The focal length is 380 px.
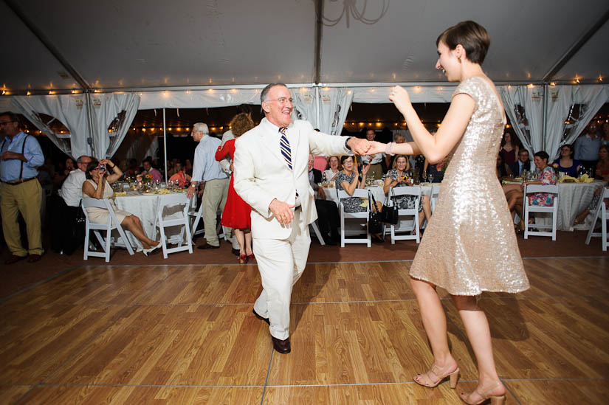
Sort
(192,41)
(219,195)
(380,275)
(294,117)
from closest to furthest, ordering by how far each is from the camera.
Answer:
(380,275) → (219,195) → (192,41) → (294,117)

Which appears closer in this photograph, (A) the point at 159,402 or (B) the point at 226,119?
(A) the point at 159,402

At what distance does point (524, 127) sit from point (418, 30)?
3.32 m

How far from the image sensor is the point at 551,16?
6.11 meters

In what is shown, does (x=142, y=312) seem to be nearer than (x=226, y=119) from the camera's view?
Yes

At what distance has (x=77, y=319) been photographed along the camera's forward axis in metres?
3.06

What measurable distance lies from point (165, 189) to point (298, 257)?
12.2 feet

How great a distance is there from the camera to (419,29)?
6.32m

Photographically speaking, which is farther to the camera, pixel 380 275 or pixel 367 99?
pixel 367 99

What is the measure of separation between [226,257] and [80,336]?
2302 mm

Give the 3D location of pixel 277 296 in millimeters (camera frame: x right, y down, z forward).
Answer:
(-162, 577, 2328)

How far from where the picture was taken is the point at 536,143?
7871 millimetres

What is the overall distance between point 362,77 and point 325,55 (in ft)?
3.29

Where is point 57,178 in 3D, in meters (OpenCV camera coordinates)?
(-5.44, -0.52, 8.41)

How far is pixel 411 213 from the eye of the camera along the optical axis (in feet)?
18.2

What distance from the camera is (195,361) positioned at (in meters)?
2.38

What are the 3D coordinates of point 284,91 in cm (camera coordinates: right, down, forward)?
(-12, -68, 232)

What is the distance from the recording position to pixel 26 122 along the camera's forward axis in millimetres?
11531

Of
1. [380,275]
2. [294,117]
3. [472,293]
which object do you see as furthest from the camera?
[294,117]

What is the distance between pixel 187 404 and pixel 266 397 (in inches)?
15.7

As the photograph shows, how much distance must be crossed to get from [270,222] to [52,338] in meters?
1.87

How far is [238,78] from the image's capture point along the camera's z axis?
7.39 m

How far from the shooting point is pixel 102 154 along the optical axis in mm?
7793
